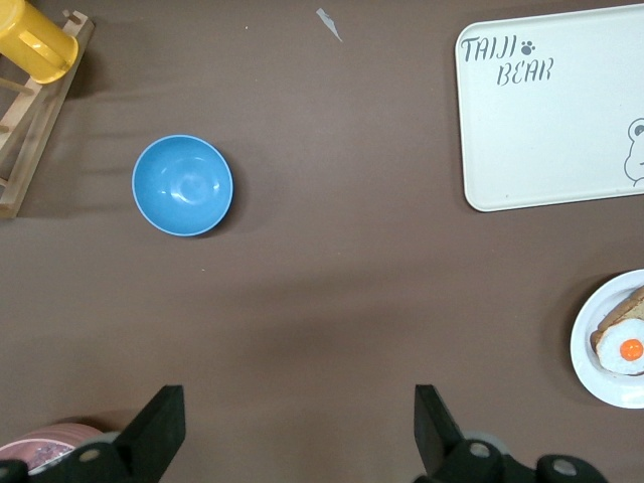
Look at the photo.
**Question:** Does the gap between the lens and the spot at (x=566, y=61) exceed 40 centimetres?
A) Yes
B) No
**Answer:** A)

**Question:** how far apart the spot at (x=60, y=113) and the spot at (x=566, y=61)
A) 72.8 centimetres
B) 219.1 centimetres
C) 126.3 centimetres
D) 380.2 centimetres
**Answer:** A)

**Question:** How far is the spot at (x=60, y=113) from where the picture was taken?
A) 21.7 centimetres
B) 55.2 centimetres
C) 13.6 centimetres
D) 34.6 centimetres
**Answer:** B)

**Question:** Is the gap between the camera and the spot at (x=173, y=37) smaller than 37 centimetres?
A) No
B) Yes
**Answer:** A)

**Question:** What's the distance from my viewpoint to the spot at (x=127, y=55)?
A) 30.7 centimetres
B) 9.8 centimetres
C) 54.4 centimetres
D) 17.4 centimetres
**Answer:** C)

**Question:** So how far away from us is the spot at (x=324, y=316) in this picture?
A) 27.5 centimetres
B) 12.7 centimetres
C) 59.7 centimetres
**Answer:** C)

